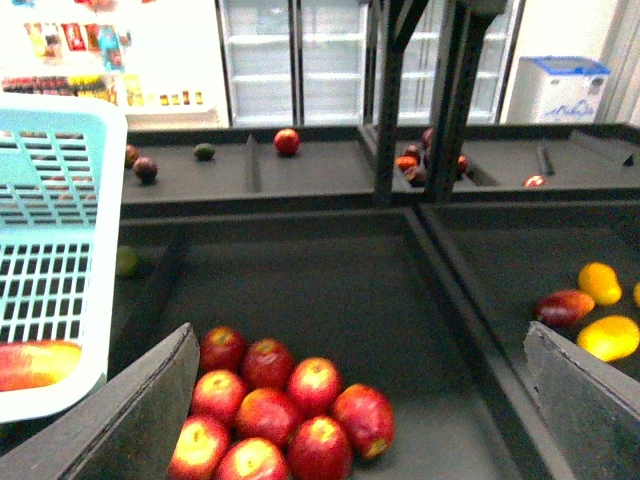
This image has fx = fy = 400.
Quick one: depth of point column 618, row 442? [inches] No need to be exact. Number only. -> 3
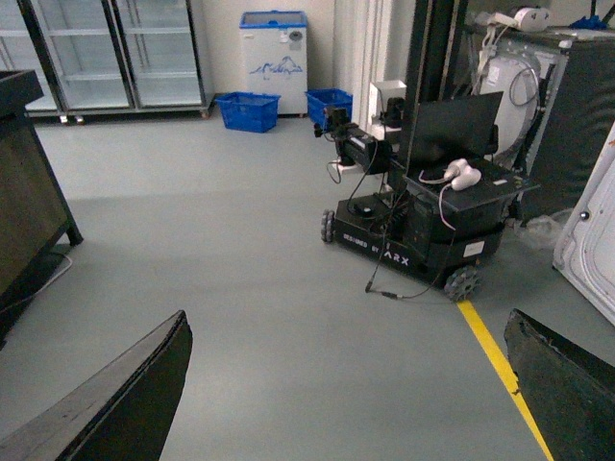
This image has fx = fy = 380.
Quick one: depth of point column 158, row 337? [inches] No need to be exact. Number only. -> 3
